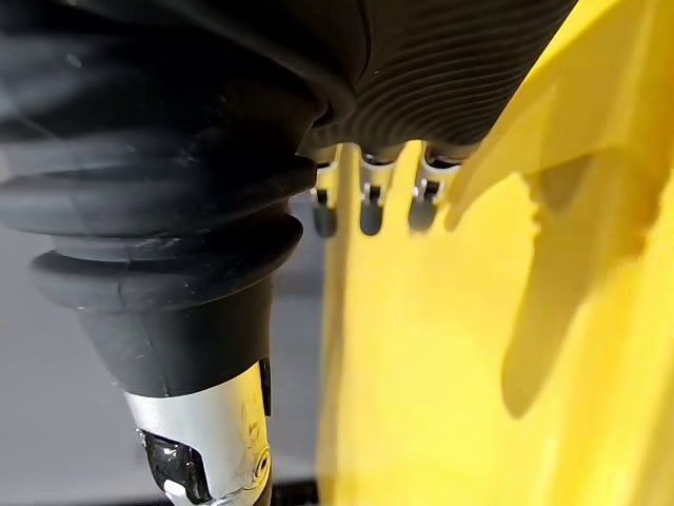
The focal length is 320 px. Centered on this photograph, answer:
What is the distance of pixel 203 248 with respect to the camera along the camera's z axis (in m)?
0.05

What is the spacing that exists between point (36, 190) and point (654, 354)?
0.19 metres

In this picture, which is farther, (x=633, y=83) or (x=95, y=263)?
(x=633, y=83)

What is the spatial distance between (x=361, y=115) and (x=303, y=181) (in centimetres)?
2.7

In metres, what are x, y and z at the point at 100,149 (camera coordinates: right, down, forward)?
(-0.030, -0.016, 0.042)

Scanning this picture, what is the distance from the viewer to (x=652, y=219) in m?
0.13

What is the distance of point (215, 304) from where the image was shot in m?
0.06

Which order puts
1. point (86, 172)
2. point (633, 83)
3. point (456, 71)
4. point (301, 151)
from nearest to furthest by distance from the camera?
point (86, 172)
point (456, 71)
point (301, 151)
point (633, 83)

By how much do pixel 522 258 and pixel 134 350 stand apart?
192 millimetres

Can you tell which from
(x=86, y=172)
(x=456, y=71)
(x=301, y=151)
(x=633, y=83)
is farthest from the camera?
(x=633, y=83)

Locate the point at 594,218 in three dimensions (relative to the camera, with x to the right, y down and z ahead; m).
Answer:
(0.127, -0.023, 0.152)

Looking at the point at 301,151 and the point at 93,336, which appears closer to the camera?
the point at 93,336

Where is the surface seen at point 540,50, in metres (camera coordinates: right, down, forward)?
(0.051, -0.053, 0.076)

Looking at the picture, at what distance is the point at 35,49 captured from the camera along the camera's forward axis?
1.37 inches

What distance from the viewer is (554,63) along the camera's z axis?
151 millimetres

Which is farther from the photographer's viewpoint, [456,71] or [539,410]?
[539,410]

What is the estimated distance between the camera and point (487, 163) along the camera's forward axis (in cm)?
18.3

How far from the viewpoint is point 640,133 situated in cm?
13.5

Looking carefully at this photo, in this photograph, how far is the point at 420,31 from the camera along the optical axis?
0.05 metres

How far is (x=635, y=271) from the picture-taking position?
12.9cm

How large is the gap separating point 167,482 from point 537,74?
0.710 ft

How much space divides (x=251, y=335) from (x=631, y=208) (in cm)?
16.9

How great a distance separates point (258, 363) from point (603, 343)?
15.6 centimetres
